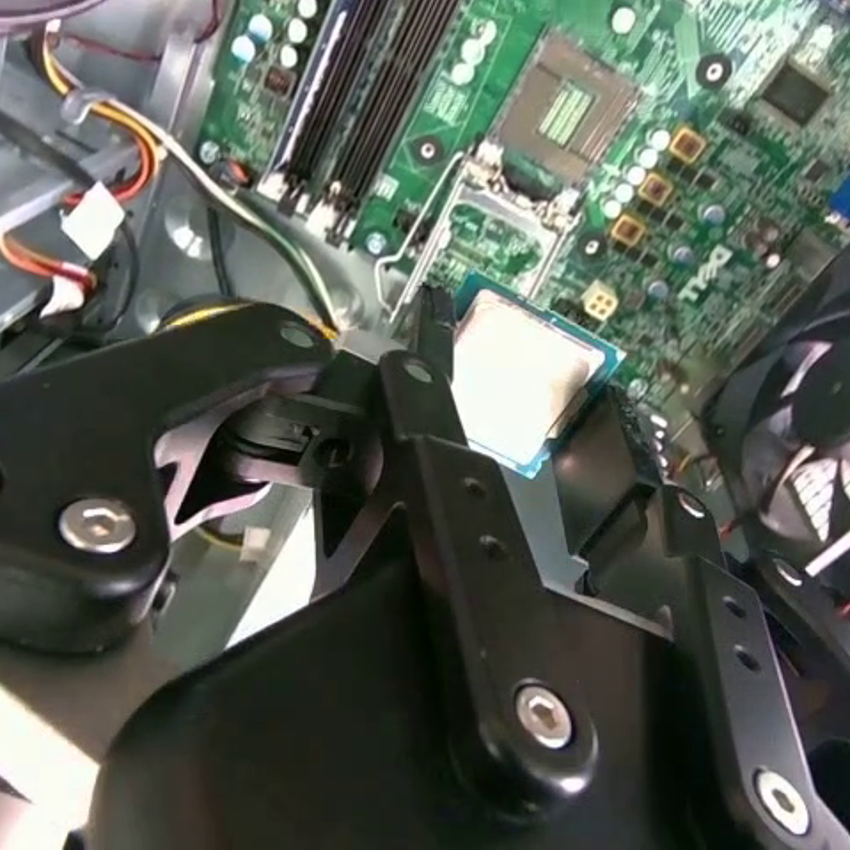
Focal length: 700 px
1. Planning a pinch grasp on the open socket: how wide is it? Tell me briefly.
Around 3.9 centimeters across.
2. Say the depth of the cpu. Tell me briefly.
Estimated at 15.2 centimeters.
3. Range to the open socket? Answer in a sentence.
The open socket sits about 25.4 centimeters away.
